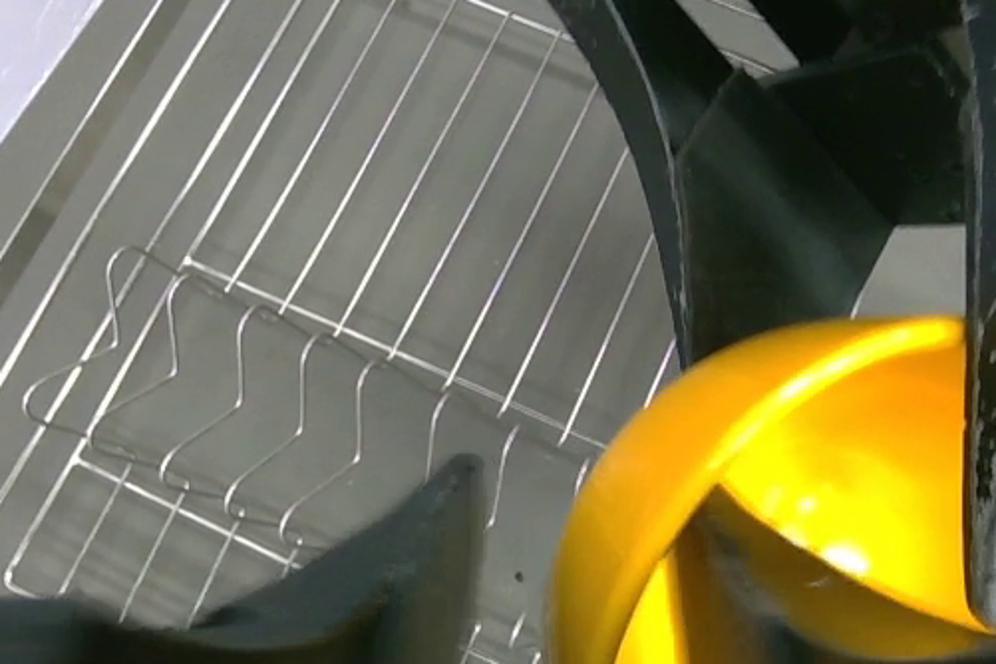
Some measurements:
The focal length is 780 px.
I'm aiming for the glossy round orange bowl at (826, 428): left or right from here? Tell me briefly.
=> In this image, the glossy round orange bowl at (826, 428) sits on the gripper's right.
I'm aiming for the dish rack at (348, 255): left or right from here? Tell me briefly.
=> In this image, the dish rack at (348, 255) sits on the gripper's left.
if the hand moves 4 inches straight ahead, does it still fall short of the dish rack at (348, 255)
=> yes
